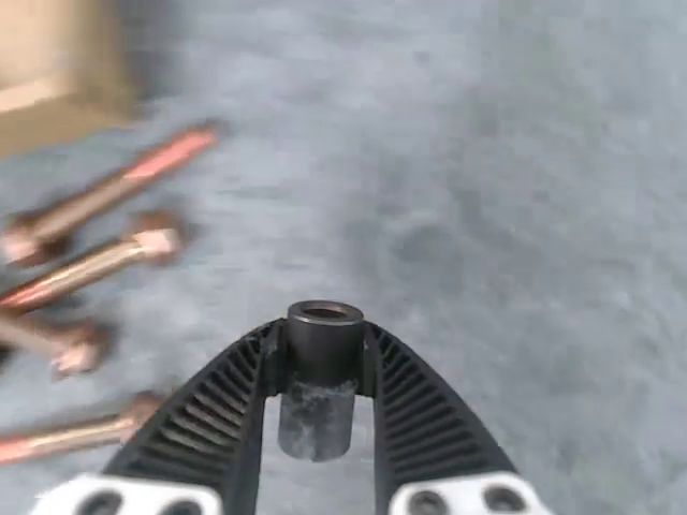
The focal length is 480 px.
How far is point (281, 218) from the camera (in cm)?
17.0
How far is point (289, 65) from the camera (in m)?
0.17
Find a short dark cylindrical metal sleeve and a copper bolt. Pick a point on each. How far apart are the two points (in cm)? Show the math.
Short dark cylindrical metal sleeve: at (325, 329), depth ~ 11.3 cm
Copper bolt: at (34, 238), depth ~ 15.9 cm
Difference in the image plane ~ 10.0 cm
Depth difference = 15.9 - 11.3 = 4.6 cm
Distance = sqrt(difference in the image plane**2 + depth difference**2) = sqrt(10.0**2 + 4.6**2) = 11.0 cm
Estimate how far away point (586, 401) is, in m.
0.17
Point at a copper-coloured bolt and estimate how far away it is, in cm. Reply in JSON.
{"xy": [154, 240], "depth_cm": 16.0}
